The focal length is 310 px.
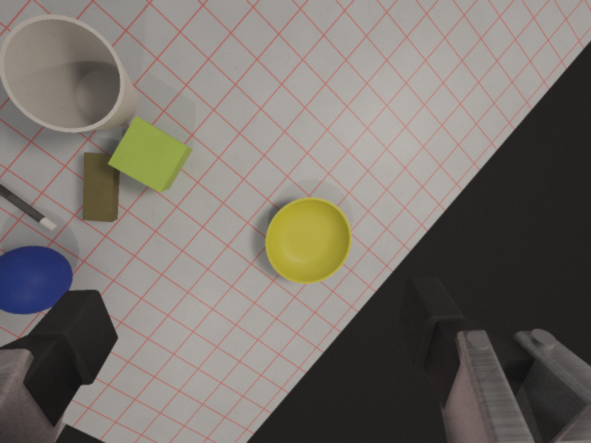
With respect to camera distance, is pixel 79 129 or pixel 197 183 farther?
pixel 197 183

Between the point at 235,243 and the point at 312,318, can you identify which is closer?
the point at 235,243

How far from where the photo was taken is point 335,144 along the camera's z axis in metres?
0.38

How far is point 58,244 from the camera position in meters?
0.34

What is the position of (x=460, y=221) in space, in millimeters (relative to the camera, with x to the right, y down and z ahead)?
(668, 2, 1262)

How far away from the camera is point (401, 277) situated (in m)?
1.25

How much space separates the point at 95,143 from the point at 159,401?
0.32 meters

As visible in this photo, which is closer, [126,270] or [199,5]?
[199,5]

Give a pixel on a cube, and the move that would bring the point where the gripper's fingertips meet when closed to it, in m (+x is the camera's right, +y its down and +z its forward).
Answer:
(150, 155), offset (-0.125, -0.089, 0.198)

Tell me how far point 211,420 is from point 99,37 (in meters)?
0.44

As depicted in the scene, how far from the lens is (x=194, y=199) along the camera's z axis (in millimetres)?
360

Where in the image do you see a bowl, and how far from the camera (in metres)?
(309,240), 0.394 metres

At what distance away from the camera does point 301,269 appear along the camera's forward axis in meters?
0.39

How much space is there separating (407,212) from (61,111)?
396 mm

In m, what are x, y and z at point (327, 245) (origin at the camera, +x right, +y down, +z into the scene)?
(0.041, 0.031, 0.399)

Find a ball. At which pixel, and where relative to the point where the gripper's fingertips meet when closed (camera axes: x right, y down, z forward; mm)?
(33,279), offset (-227, 26, 188)

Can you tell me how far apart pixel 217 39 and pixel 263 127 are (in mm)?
101

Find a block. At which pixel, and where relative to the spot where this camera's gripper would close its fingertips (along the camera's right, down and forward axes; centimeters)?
(100, 189), offset (-18.8, -6.0, 22.4)

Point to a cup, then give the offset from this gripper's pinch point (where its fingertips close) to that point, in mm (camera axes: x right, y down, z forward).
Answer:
[66, 75], offset (-202, -163, 196)

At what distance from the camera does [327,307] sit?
42.1 centimetres

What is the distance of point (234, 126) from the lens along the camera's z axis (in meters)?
0.35

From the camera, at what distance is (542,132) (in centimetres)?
126.7
